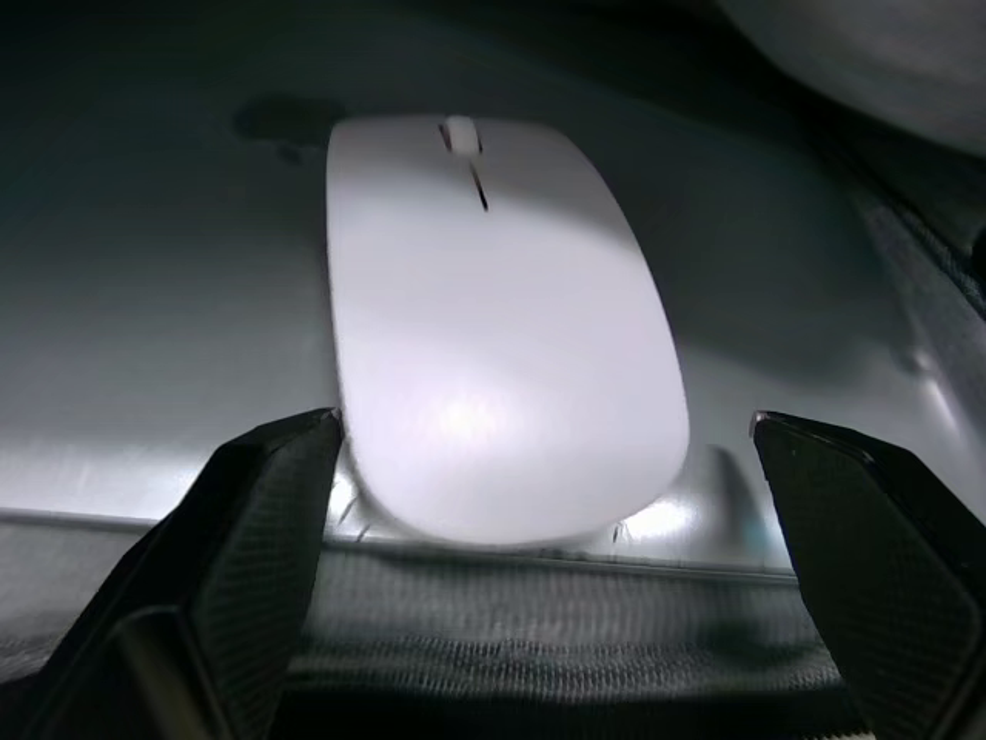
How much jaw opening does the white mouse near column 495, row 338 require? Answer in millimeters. Around 59 mm.
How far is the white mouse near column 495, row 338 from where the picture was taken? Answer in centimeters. Around 10.2 cm.
